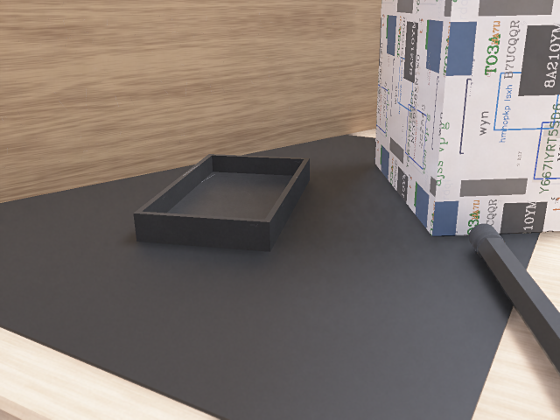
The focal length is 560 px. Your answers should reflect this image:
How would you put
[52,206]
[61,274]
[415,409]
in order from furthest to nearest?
[52,206], [61,274], [415,409]

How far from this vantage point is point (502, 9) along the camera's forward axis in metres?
0.198

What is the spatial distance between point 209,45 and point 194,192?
96mm

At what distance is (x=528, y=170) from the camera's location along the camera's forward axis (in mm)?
220

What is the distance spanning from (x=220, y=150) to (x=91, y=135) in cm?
7.9

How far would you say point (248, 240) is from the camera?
0.717 feet

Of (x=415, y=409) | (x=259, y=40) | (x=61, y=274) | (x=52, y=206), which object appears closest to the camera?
(x=415, y=409)

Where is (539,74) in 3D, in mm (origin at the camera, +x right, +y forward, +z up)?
(96, 207, 50)

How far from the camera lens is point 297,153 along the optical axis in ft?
1.165

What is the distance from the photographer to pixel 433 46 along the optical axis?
0.713ft

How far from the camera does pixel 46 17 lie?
10.49 inches

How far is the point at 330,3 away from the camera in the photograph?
14.24 inches

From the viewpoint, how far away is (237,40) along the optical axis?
1.082 feet

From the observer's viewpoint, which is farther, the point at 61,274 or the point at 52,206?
the point at 52,206

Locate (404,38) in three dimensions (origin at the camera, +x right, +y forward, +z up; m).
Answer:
(0.057, 0.257, 0.078)

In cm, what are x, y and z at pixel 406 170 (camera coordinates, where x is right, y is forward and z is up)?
(5.9, 26.2, 1.9)

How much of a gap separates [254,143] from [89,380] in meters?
0.229

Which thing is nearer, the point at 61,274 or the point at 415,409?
the point at 415,409

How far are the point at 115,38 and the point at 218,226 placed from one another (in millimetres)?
132

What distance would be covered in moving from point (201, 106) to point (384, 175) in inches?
4.46

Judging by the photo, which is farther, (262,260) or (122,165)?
(122,165)

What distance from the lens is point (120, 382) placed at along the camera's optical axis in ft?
0.482

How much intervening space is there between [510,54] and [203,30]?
17.5 centimetres
